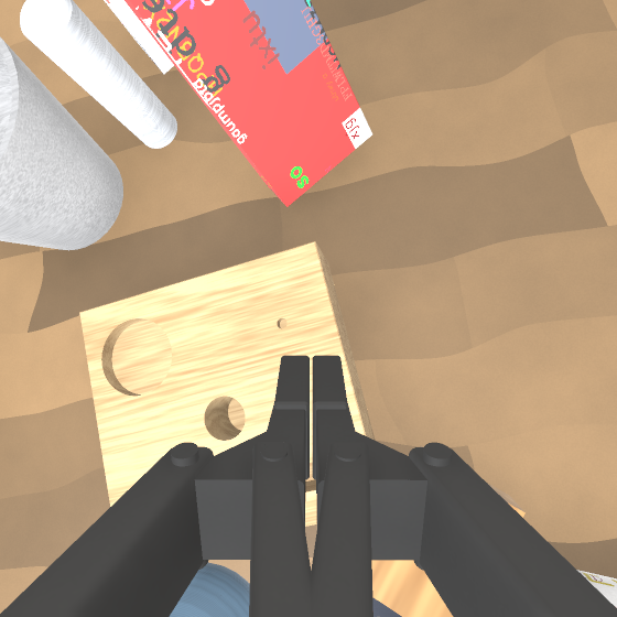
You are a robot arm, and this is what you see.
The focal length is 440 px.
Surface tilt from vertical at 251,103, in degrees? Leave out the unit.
31

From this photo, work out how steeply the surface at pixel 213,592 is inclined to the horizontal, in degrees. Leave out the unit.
76

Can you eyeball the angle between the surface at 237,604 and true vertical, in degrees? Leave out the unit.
11

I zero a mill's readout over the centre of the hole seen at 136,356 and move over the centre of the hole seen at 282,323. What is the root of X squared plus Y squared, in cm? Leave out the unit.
6.8

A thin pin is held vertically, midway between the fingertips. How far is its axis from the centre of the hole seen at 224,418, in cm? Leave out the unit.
5.1

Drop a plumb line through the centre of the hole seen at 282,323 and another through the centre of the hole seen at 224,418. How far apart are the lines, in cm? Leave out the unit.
4.6

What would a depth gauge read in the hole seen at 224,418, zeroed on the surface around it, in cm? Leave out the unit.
2.8

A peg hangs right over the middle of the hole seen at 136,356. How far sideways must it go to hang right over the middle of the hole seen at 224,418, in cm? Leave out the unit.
4.9

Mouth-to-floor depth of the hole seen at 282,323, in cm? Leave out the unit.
0.5

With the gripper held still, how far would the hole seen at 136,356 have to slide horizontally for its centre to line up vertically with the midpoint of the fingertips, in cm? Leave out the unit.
9.1

